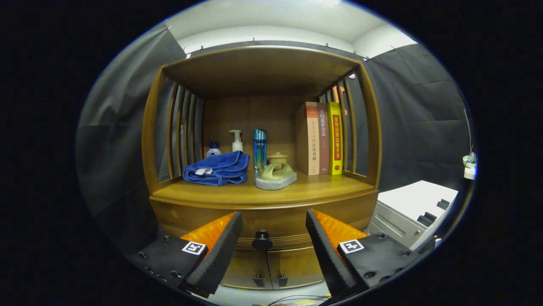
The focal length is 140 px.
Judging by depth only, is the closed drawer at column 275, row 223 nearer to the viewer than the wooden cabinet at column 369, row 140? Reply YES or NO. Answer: YES.
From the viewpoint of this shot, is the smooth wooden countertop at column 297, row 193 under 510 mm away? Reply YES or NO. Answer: YES.
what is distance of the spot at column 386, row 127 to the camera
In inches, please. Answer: 37.6 in.
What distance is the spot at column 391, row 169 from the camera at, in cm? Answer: 99.2 cm.
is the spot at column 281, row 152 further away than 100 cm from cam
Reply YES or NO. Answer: NO.
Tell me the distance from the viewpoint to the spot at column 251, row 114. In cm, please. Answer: 59.0 cm.
